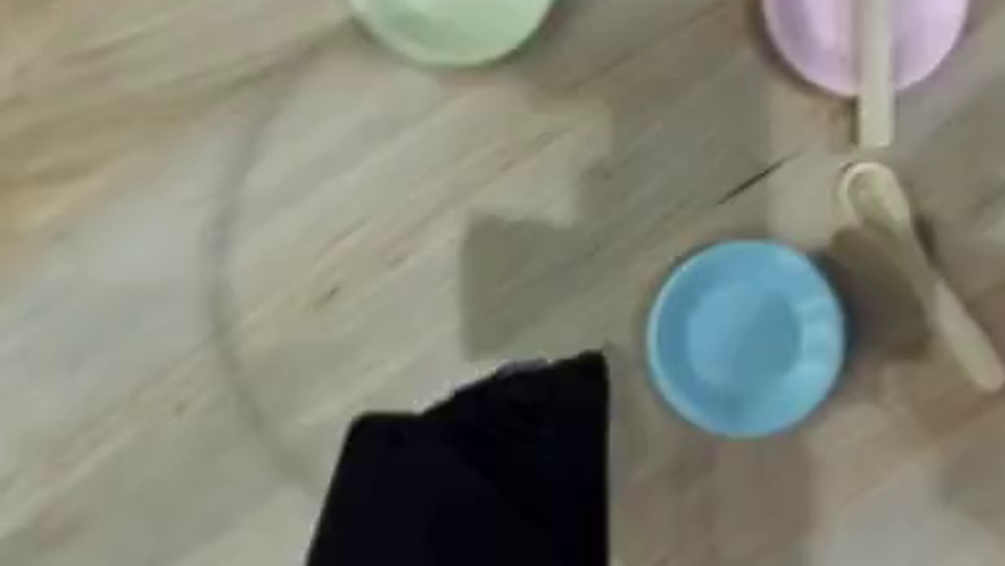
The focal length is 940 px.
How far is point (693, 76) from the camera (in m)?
0.369
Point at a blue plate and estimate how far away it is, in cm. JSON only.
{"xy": [750, 311], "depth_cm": 37.8}
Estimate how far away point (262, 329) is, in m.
0.370
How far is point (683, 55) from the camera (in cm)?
36.7
